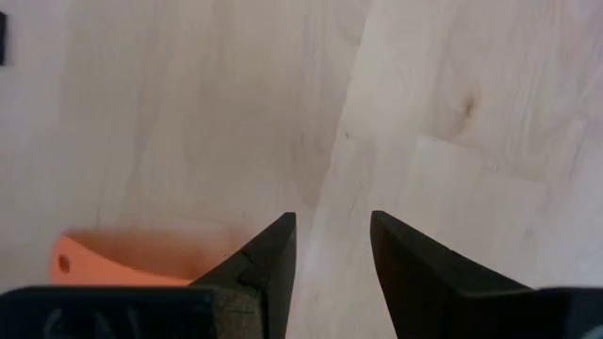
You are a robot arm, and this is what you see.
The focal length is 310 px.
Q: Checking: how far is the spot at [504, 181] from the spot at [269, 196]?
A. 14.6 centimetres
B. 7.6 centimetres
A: A
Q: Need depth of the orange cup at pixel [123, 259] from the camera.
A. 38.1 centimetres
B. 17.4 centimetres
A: B
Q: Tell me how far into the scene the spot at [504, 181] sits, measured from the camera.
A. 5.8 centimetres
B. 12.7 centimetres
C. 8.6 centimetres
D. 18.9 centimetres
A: D
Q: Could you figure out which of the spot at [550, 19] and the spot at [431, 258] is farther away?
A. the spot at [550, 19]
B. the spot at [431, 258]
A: A
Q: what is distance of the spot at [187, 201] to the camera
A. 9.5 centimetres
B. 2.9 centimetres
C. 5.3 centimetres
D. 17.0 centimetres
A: D
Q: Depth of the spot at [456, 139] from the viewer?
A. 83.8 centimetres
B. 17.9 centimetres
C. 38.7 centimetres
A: B
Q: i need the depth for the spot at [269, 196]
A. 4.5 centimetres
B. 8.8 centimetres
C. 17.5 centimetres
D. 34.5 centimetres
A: C
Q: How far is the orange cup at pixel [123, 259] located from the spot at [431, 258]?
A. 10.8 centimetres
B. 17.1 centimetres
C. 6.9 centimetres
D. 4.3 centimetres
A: B
